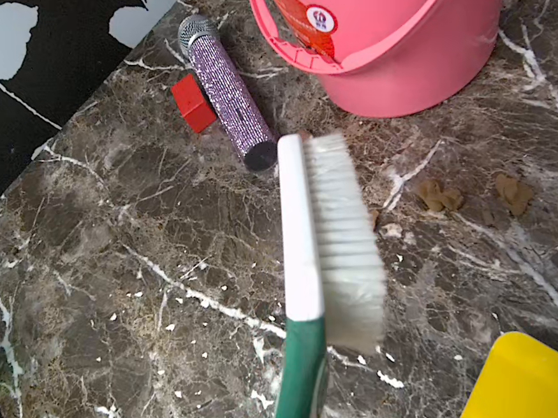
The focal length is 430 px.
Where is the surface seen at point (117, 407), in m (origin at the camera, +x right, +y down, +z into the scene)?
(-0.134, 0.153, 0.349)

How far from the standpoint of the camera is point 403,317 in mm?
293

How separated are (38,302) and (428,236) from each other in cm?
39.5

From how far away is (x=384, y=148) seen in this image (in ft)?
1.21

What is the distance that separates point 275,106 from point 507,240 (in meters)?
0.26

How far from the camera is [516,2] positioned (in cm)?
38.7

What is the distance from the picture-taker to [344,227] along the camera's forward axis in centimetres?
13.1

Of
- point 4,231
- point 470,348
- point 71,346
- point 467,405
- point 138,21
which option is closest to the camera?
point 467,405

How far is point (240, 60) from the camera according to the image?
1.686 feet

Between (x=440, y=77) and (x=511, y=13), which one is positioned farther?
(x=511, y=13)

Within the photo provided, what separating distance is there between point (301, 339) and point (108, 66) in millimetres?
682

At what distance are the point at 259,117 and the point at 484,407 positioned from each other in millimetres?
284

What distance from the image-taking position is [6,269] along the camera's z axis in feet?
1.64

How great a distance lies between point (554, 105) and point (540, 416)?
211 mm

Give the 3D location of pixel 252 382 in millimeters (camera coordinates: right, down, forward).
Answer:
(-19, 120, 313)

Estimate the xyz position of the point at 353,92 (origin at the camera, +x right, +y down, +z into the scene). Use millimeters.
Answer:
(61, -88, 355)

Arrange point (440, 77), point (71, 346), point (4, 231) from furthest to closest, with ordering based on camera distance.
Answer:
point (4, 231) > point (71, 346) > point (440, 77)

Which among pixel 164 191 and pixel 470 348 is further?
pixel 164 191

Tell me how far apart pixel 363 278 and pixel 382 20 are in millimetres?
217

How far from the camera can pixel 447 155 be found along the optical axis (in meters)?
0.34

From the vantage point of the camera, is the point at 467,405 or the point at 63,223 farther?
the point at 63,223

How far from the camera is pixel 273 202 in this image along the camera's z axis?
0.39m

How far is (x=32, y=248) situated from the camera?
49.8cm
